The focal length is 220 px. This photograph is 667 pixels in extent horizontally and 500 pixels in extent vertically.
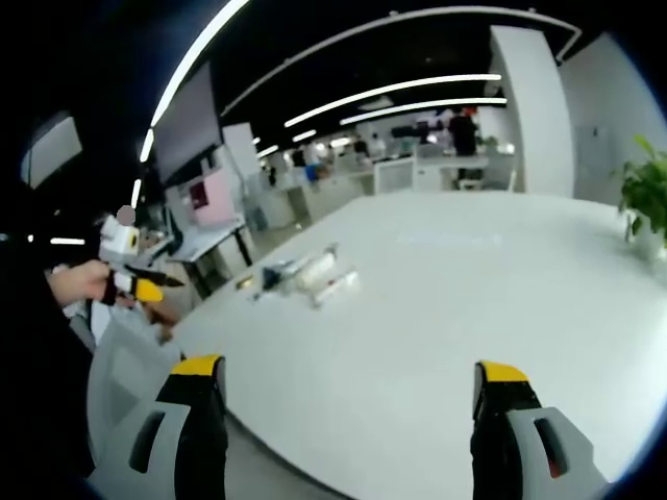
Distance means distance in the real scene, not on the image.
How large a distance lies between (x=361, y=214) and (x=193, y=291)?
5.274 ft

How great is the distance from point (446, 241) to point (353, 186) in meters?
2.41

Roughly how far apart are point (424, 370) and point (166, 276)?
0.49 metres

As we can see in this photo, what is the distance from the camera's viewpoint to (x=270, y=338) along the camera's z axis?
38.0 centimetres

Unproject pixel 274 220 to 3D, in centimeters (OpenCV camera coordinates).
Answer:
(-136.3, -75.9, 399.1)

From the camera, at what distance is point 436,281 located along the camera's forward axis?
0.41m

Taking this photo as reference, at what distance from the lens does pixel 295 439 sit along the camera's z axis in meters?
0.20

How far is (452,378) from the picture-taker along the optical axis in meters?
0.23

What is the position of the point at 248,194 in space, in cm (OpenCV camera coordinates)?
(-194.7, -131.3, 395.3)

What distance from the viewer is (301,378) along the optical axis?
285 millimetres

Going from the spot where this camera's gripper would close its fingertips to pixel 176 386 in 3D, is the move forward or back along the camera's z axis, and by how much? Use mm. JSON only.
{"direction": "back", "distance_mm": 66}

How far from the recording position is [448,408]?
0.632ft

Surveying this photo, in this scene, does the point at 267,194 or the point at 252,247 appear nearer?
the point at 252,247

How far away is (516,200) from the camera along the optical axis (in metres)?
0.72

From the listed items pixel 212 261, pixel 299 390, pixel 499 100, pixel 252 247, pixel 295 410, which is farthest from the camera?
pixel 499 100

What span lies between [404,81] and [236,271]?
5.06m

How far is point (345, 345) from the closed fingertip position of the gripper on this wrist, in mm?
217

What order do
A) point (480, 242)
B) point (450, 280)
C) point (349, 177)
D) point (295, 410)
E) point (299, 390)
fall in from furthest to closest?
point (349, 177)
point (480, 242)
point (450, 280)
point (299, 390)
point (295, 410)

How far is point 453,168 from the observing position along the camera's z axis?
232.7 centimetres

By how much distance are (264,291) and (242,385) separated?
0.29 m

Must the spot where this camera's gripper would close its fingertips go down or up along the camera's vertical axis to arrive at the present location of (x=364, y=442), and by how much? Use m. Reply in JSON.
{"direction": "down", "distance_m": 0.146}

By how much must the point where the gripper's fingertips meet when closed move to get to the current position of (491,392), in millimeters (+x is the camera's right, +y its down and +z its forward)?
(49, -1, -63)

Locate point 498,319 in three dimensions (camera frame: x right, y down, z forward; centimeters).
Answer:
(24.0, 9.3, 28.2)

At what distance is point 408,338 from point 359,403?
125mm

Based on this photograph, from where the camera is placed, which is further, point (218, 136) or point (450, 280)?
point (218, 136)

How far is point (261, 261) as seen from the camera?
743 millimetres

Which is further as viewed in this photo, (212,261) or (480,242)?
(212,261)
